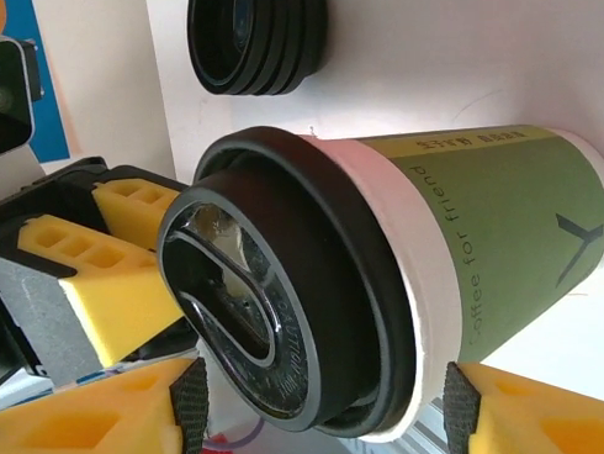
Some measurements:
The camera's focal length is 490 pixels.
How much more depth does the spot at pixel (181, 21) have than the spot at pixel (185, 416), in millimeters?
approximately 432 mm
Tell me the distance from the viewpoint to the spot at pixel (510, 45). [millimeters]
approximately 183 mm
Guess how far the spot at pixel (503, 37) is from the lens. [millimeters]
approximately 185 mm
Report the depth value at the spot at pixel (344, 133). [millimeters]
approximately 299 mm
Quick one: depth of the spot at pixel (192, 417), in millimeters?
approximately 89 mm
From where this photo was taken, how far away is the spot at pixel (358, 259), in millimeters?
approximately 103 mm
